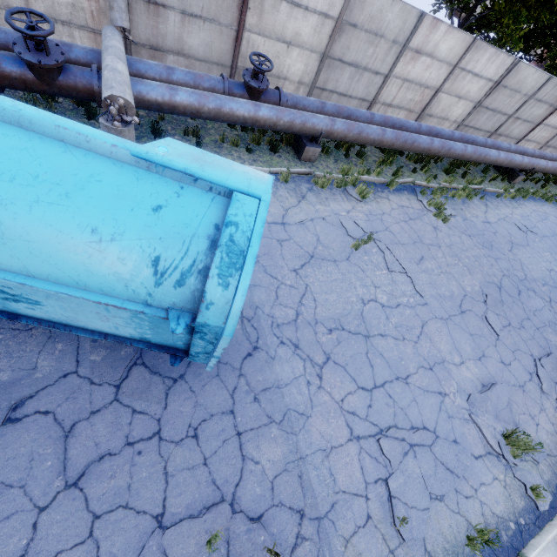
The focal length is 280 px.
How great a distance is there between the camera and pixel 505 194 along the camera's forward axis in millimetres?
12742

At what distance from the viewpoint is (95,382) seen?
3.83 metres

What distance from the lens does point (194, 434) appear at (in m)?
3.88

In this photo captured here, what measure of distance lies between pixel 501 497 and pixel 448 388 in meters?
1.83

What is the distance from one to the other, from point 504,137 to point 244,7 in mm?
15899

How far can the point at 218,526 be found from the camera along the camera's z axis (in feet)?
11.2

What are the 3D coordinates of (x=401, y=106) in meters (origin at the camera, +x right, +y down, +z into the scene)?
(5.22, -7.29, 11.80)

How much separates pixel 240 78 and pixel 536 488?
12410 mm

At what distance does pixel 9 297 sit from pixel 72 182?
1.57 m

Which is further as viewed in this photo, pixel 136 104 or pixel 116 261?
pixel 136 104

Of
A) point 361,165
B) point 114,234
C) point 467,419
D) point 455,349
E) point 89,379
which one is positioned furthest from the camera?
point 361,165

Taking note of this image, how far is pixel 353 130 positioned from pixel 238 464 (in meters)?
8.83

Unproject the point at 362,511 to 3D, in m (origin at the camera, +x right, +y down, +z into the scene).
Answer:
(1.22, 3.39, 4.05)

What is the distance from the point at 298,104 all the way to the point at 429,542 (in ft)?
32.8

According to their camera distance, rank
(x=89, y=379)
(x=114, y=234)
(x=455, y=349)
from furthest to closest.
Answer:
(x=455, y=349) > (x=89, y=379) > (x=114, y=234)

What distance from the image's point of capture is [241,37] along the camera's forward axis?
8031mm

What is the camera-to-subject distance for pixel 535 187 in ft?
50.0

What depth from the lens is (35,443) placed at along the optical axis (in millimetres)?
3311

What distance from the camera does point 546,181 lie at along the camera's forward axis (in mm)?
16344

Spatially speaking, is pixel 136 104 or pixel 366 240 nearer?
pixel 136 104

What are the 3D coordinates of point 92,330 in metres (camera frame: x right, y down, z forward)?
(-2.36, 0.66, 3.53)

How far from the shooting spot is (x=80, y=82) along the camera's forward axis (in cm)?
541
